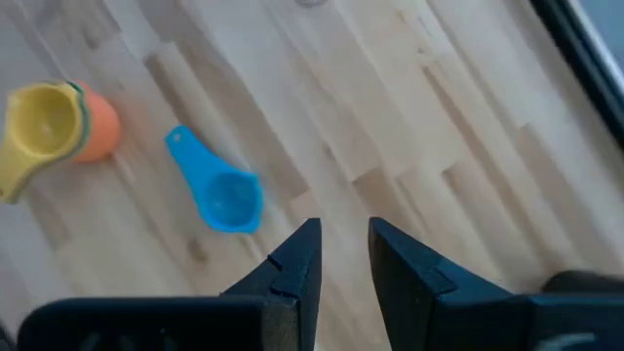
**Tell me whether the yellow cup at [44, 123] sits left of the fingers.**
Yes.

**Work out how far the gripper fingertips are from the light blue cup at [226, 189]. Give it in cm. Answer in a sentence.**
It's 26.2 cm.

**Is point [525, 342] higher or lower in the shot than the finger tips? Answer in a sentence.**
Point [525, 342] is lower in the shot.

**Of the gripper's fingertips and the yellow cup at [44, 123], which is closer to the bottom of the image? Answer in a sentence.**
The gripper's fingertips are nearer the bottom of the image than the yellow cup at [44, 123].

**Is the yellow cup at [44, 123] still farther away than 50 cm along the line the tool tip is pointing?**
No.

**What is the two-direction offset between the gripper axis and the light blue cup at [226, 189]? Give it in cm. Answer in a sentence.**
Shift 11.2 cm to the left and 7.9 cm down.

